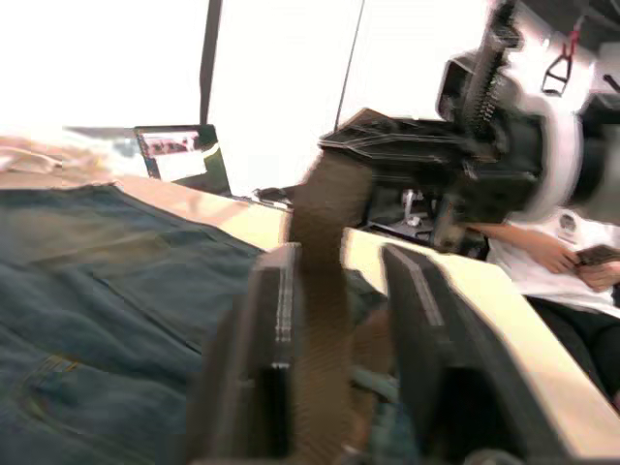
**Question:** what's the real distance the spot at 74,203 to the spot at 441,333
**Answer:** Looks like 48.6 cm.

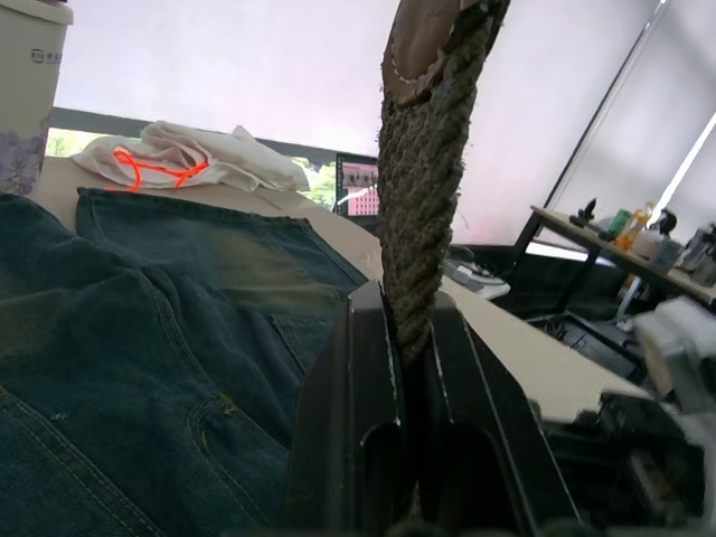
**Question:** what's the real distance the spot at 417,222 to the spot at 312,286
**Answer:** Looks like 38.7 cm.

